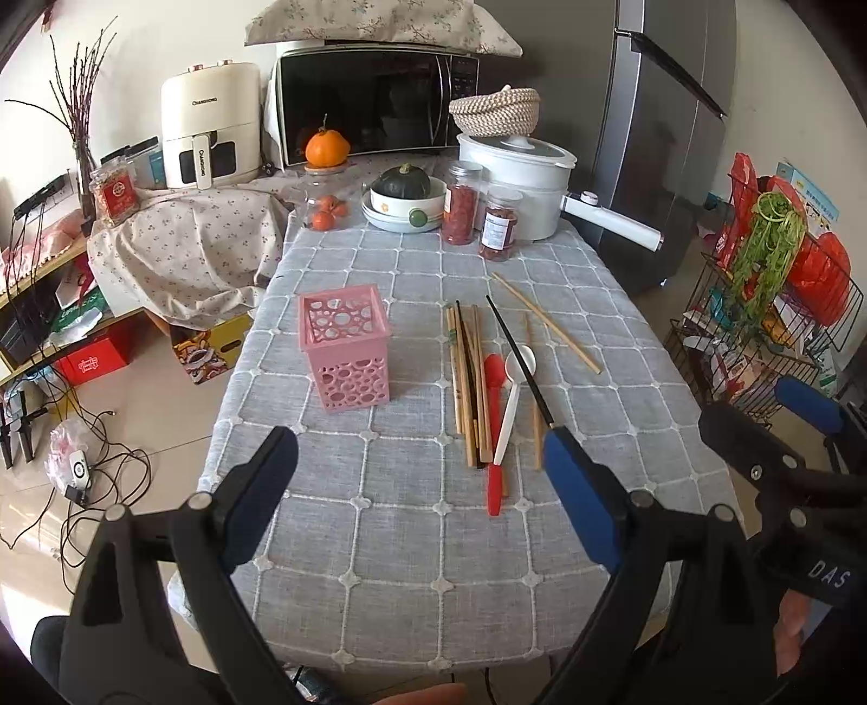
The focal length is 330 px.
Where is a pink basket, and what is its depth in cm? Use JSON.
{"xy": [356, 339], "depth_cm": 26.6}
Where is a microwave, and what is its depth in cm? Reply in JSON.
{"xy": [386, 96], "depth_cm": 56.1}
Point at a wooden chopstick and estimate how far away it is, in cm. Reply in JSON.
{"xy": [546, 319], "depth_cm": 43.8}
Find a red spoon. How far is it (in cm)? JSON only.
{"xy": [495, 365], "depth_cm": 37.0}
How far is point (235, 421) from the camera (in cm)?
30.4
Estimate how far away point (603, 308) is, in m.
0.470
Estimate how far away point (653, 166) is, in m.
0.591
